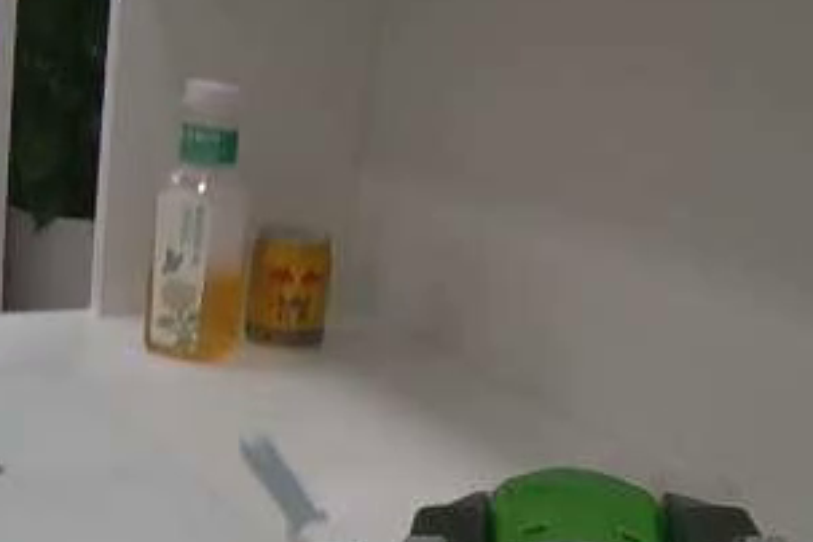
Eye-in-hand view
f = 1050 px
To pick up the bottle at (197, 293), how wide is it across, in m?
0.062 meters
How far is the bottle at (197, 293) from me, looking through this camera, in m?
0.769 meters
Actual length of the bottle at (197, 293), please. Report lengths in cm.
20.2 centimeters
